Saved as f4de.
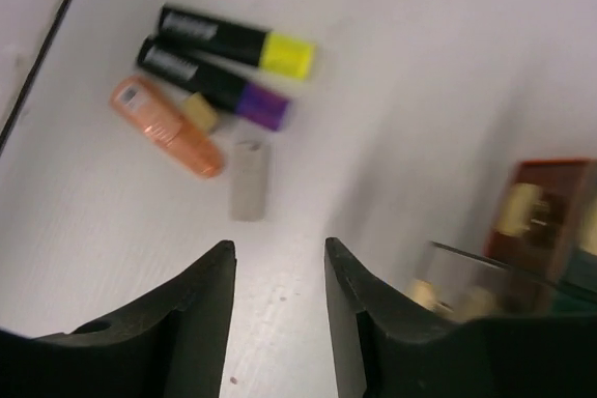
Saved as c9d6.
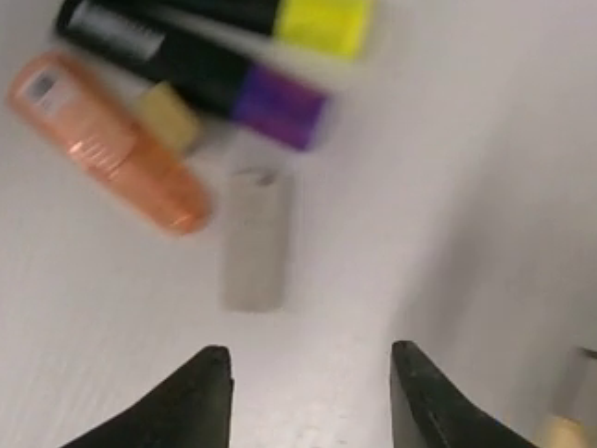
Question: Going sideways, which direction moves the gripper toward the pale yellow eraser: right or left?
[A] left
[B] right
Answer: A

